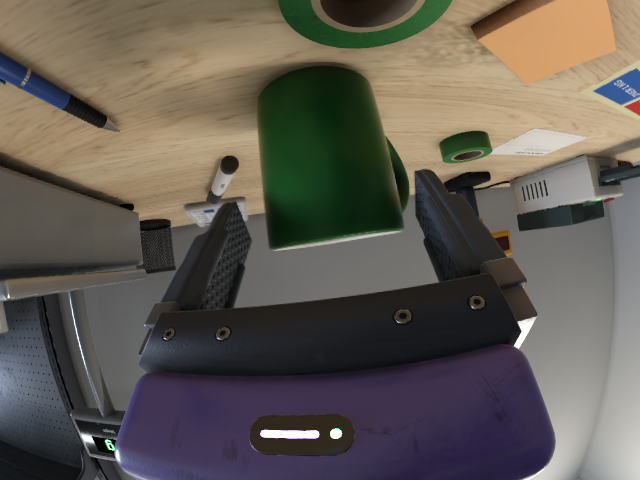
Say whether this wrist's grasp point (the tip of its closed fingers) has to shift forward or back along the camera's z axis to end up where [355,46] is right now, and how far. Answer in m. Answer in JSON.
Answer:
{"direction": "back", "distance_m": 0.053}

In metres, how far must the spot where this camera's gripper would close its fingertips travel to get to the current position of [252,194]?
0.300

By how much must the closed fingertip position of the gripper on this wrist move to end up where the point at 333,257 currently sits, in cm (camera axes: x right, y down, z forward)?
(2.6, 5.7, 48.8)

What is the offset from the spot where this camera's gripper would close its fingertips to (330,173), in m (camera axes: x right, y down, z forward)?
(0.001, -0.013, -0.023)

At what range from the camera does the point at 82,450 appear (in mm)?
436

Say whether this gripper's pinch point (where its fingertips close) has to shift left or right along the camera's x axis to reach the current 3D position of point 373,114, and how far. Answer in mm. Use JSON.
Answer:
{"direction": "right", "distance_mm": 25}

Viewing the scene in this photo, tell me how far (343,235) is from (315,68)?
0.090 meters

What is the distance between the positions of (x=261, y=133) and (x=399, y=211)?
0.087 metres

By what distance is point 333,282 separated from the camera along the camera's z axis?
63.8cm

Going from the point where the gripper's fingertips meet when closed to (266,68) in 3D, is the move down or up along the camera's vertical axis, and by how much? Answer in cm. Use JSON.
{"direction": "up", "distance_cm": 7.4}

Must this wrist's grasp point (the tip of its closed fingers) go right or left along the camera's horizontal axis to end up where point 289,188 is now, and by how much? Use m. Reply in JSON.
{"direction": "left", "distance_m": 0.018}

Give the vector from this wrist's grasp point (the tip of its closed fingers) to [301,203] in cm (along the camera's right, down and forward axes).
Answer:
(-1.2, 0.1, -2.1)

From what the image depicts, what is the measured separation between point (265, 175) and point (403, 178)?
10.8cm

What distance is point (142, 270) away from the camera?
12.29 inches

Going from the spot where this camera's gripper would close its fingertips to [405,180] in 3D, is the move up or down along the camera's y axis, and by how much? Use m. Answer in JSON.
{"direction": "up", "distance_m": 0.027}

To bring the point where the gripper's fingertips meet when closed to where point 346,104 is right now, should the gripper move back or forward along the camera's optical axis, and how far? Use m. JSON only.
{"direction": "back", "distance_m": 0.019}

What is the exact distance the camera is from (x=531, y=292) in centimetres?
71.6

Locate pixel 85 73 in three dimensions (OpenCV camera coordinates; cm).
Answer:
(-11.4, -8.1, 8.9)

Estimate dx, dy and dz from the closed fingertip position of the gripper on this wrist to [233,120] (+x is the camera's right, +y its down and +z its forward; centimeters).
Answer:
(-6.5, -6.7, 3.3)

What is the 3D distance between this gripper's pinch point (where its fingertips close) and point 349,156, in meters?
0.032
